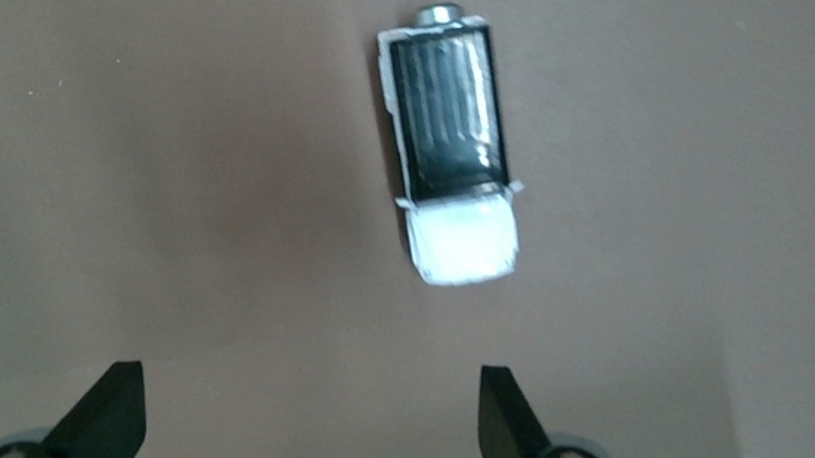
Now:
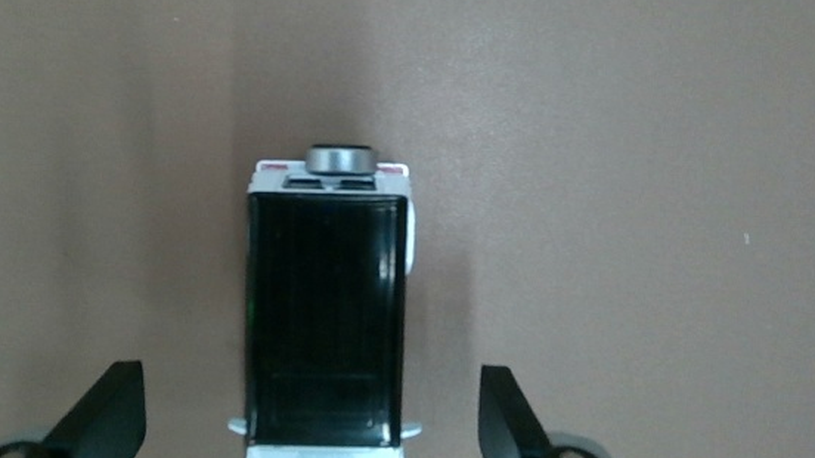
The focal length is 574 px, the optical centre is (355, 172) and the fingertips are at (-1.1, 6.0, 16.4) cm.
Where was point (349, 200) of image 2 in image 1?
[448, 34]
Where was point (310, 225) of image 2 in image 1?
[427, 57]
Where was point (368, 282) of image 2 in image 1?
[471, 86]
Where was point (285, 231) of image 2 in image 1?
[415, 62]
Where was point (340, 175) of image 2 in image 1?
[438, 25]
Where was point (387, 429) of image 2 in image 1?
[499, 179]
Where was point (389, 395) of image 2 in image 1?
[497, 157]
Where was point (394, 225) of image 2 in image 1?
[483, 44]
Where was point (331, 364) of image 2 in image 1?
[460, 141]
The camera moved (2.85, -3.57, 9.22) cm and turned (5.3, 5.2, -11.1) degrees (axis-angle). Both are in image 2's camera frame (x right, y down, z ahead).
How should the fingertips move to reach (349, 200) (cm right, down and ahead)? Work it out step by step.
Same point in image 1: (448, 34)
Lens distortion: small
Without the rotation = (448, 34) rotated by (-5.3, -5.2, 11.1) degrees = (413, 105)
Disparity in y = 105 - 200 = -95 px
Pixels from centre = 105 - 172 = -67 px
Depth = (focal length × move down - pixels from centre × move ahead) / disparity = (574 × (-3.57) - (-67) × 9.22) / (-95) = (-2049.18 - (-617.74)) / (-95) = -1431.44 / (-95) = 15.1 cm
Right of the camera = (x - centre x) × depth / focal length = (349 - 355) × 15.1 / 574 = -0.2 cm
Down from the camera = (y - centre y) × depth / focal length = (200 - 172) × 15.1 / 574 = 0.7 cm
Offset = (right, down, depth) - fingertips = (-0.2, 0.7, 15.1) - (-1.1, 6.0, 16.4) = (0.9, -5.3, -1.3) cm
If I closed now, would that point be between the fingertips? no
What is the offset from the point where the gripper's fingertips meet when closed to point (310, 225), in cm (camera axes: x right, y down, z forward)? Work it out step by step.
Same point in image 1: (427, 57)
Lens distortion: small
Without the rotation = (427, 57) rotated by (-5.3, -5.2, 11.1) degrees = (389, 122)
Disparity in y = 122 - 225 = -103 px
Pixels from centre = 122 - 172 = -50 px
Depth = (focal length × move down - pixels from centre × move ahead) / disparity = (574 × (-3.57) - (-50) × 9.22) / (-103) = (-2049.18 - (-461)) / (-103) = -1588.18 / (-103) = 15.4 cm
Right of the camera = (x - centre x) × depth / focal length = (310 - 355) × 15.4 / 574 = -1.2 cm
Down from the camera = (y - centre y) × depth / focal length = (225 - 172) × 15.4 / 574 = 1.4 cm
Offset = (right, down, depth) - fingertips = (-1.2, 1.4, 15.4) - (-1.1, 6.0, 16.4) = (-0.1, -4.6, -1.0) cm
If I closed now, would that point be between the fingertips? no
